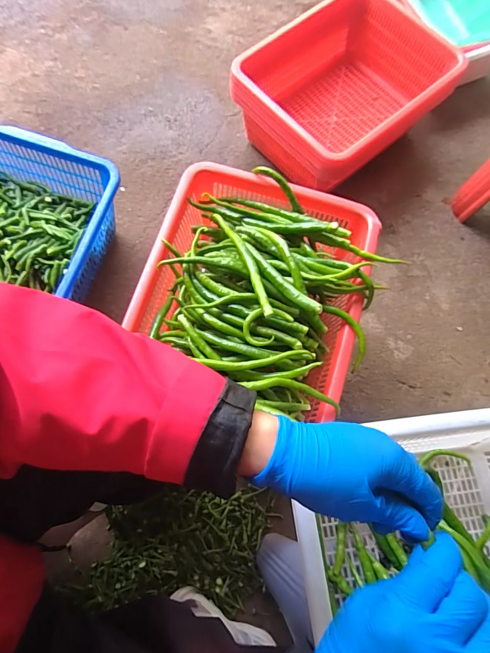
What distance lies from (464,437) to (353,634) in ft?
1.384

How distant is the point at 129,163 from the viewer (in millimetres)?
1003

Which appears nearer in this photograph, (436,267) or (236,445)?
(236,445)

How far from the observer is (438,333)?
0.894m

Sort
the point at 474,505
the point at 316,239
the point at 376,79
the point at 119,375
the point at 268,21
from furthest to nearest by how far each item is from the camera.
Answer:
the point at 268,21
the point at 376,79
the point at 316,239
the point at 474,505
the point at 119,375

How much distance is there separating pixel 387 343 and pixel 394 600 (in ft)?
2.401

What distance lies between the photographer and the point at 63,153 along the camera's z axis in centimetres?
79.4

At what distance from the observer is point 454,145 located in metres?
1.131

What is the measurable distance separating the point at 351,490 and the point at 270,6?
150.4 centimetres

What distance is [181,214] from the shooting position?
0.652 meters

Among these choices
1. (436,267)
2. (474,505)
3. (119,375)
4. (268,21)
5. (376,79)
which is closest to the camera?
(119,375)

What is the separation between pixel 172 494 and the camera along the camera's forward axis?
2.215 feet

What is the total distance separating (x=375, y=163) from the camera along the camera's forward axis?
1081mm

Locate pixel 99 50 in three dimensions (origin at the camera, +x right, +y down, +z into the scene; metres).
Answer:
(-0.418, -0.745, 1.138)

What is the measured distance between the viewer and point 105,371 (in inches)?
8.88

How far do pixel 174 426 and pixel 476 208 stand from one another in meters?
1.037

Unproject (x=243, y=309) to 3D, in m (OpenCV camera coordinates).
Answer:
(-0.005, -0.016, 0.567)

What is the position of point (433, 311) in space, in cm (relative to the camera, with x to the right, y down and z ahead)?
(44.8, -1.9, 92.0)

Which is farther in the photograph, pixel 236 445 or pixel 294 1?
pixel 294 1

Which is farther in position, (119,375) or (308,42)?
(308,42)

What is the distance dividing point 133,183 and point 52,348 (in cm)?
86.2

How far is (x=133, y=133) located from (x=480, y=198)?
0.884 meters

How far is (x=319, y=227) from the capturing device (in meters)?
0.624
